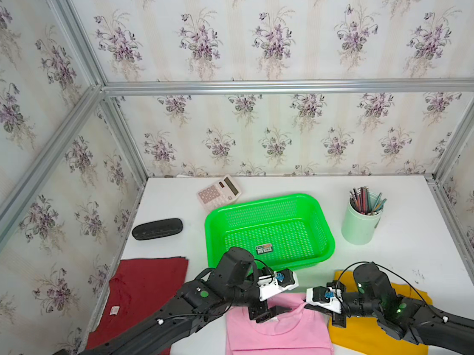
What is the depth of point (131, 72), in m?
0.953
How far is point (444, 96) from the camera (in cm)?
102.7
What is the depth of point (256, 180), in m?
1.235
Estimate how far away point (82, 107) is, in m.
0.859
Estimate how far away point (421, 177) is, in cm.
124.6
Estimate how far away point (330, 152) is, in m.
1.196
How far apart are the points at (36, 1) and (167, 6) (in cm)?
29.3
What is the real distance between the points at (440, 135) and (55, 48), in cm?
122.0
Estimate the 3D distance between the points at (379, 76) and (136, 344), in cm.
95.4
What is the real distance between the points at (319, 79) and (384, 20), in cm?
23.6
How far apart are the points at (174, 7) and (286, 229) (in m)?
0.723
